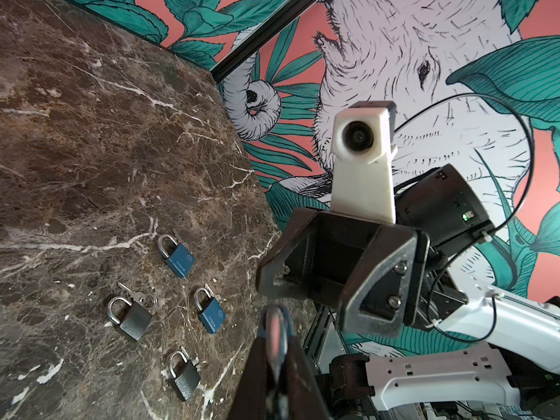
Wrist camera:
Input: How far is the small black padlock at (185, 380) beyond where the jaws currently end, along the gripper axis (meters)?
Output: approx. 0.134m
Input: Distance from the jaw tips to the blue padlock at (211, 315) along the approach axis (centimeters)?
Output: approx. 21.6cm
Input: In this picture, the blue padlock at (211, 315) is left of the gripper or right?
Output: left
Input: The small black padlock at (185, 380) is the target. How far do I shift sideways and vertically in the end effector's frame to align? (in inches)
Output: left 4.2in and down 9.5in
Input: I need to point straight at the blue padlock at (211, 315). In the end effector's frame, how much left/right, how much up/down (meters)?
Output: left 0.091m and down 0.228m
